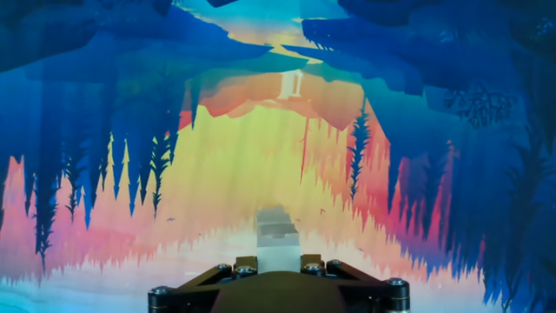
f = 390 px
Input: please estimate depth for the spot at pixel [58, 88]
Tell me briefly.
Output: Looks like 40.3 centimetres.
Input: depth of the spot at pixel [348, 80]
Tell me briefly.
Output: 41.7 centimetres from the camera.
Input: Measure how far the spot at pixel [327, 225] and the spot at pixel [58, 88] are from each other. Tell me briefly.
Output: Roughly 31.6 centimetres.
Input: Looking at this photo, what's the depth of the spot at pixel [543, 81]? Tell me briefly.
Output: Approximately 42.7 centimetres.
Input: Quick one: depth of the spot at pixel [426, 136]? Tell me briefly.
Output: It's about 42.6 centimetres away.
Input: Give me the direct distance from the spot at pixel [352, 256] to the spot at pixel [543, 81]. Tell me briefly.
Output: Close to 28.2 centimetres.
